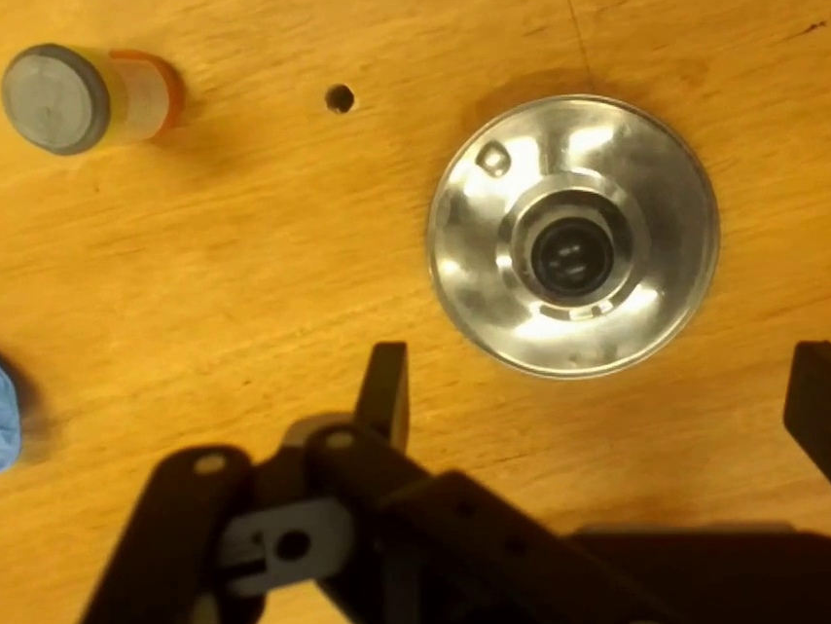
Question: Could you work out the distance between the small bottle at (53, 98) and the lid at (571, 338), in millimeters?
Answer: 166

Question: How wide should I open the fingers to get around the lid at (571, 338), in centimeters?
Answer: 9.5

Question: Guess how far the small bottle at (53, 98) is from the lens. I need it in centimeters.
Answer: 18.8

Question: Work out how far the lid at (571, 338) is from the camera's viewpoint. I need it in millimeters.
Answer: 238

